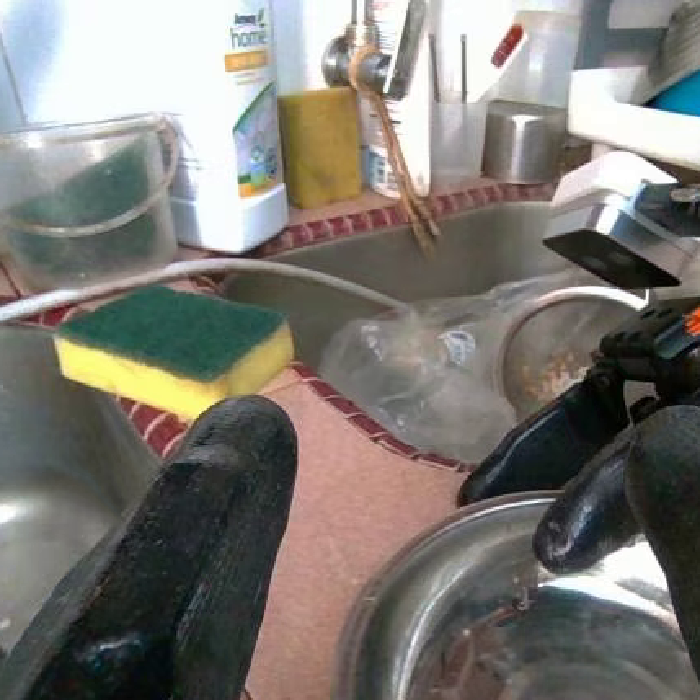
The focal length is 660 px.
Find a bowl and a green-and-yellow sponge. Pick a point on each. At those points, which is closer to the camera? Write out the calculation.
Bowl: pixel (490, 668), depth: about 19.3 cm
Green-and-yellow sponge: pixel (167, 350), depth: about 30.6 cm
Comparison: 19.3 < 30.6
Answer: bowl
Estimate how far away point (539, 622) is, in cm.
20.4
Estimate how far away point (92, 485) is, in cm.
42.3
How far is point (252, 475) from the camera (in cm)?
8.1
